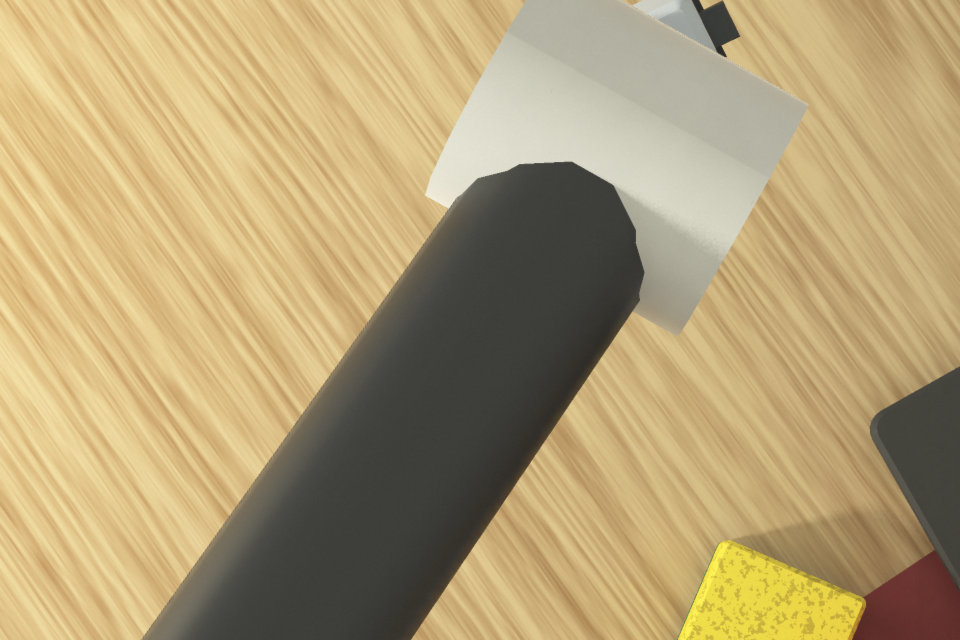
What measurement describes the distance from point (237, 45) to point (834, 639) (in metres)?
0.368

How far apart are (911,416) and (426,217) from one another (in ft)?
0.750

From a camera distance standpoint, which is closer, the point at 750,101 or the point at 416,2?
the point at 750,101

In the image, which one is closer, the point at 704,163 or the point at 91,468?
the point at 704,163

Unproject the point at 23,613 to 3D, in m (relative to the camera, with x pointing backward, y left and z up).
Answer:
(-1.419, 0.199, -0.128)

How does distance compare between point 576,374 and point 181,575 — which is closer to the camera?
point 576,374

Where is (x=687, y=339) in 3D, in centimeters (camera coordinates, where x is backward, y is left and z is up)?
(-143.0, -9.1, -0.9)

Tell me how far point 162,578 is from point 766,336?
0.284 meters

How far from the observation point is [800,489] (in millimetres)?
1424

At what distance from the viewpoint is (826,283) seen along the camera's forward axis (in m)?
1.432

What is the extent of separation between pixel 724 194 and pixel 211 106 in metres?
0.511

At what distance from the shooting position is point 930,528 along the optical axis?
4.624 feet

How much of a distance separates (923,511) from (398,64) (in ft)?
0.989

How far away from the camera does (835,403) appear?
4.684 feet

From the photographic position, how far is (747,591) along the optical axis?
1.386 meters

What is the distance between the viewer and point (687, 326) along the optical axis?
143.0cm

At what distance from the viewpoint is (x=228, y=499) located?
142.4 cm

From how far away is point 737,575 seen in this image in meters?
1.386

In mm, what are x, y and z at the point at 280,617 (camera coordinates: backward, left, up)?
(-909, 56, -83)

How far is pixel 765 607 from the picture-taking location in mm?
1385

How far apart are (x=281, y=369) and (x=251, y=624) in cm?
52.6
